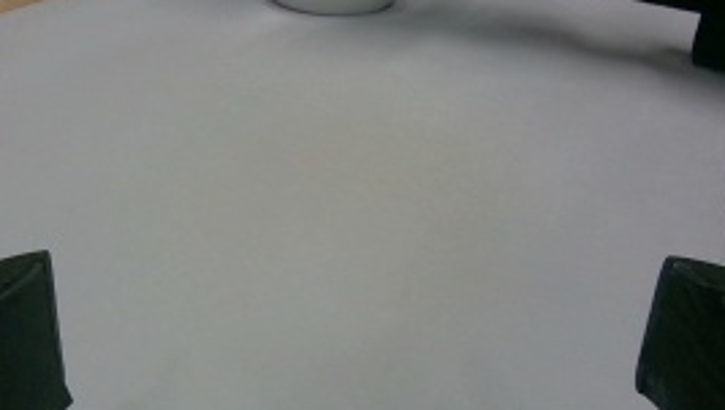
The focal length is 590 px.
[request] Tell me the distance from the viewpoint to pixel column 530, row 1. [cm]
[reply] 54.6 centimetres
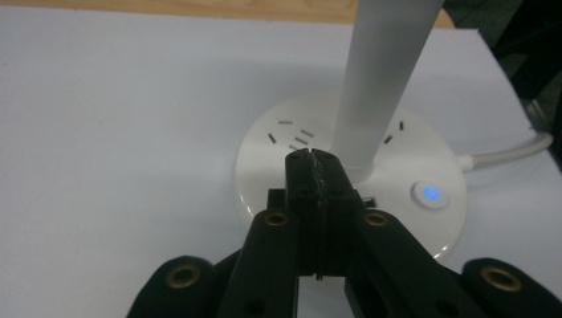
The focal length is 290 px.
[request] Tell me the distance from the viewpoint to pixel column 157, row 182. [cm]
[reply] 17.6 centimetres
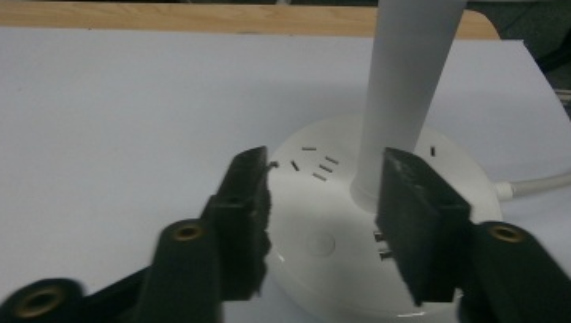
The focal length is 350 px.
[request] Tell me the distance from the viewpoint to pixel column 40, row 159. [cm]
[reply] 23.1 centimetres
